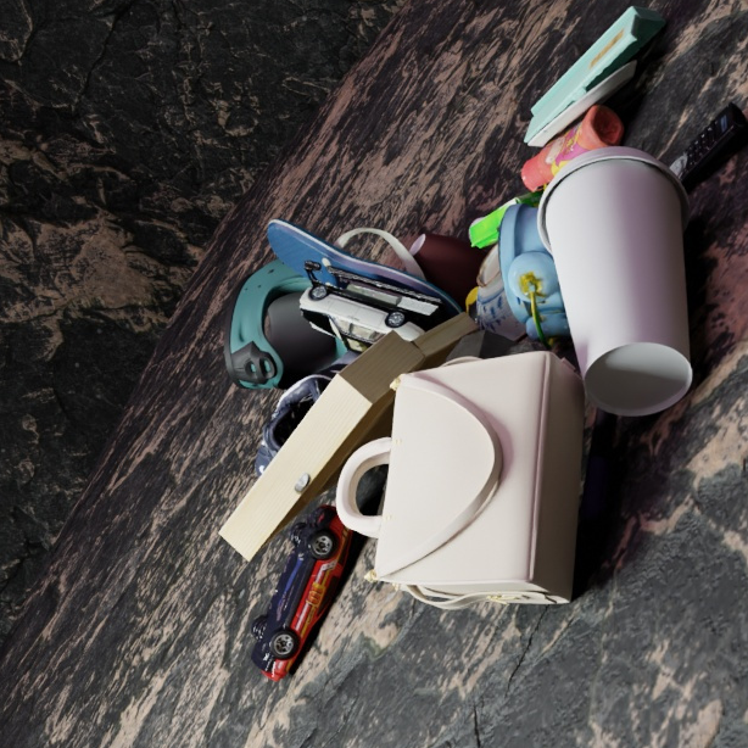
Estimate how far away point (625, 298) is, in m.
0.849
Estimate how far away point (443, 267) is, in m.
1.329
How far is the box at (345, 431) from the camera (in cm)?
117.2
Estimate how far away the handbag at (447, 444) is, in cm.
99.6
